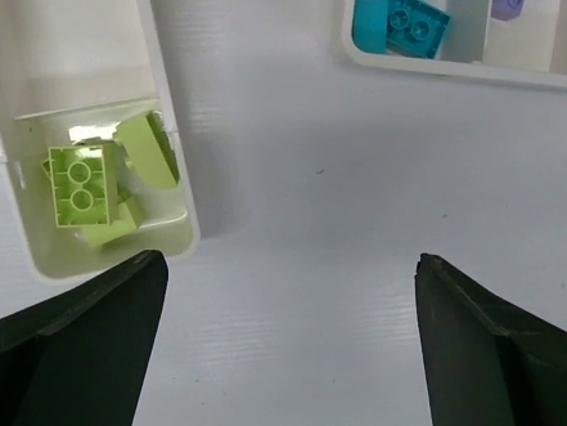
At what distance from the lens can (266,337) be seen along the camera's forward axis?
37.6 centimetres

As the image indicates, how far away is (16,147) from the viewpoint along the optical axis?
28.9cm

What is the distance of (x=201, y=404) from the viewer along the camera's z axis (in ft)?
1.246

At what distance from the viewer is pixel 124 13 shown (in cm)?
32.1

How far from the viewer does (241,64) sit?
337 mm

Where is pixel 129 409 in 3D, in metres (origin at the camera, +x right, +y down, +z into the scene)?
(-0.038, 0.048, 0.125)

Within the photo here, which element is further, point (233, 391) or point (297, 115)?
point (233, 391)

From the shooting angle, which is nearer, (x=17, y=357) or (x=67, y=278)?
(x=17, y=357)

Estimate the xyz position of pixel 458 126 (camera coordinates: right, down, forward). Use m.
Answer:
(0.127, -0.063, 0.361)

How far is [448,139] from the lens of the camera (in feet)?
1.188

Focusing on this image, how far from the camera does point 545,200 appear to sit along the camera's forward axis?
380 millimetres

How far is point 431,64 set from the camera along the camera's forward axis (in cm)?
26.0

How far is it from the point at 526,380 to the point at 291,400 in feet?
1.129

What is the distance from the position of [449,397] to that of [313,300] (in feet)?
0.883

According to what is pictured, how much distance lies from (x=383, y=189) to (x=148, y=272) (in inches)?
9.97

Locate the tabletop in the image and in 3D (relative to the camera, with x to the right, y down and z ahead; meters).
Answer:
(302, 191), at (0.014, -0.016, 0.358)

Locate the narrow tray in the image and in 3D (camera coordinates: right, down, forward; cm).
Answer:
(64, 36), at (-13.7, -11.1, 31.9)

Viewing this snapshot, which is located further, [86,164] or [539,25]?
[539,25]

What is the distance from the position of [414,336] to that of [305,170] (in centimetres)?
15.6
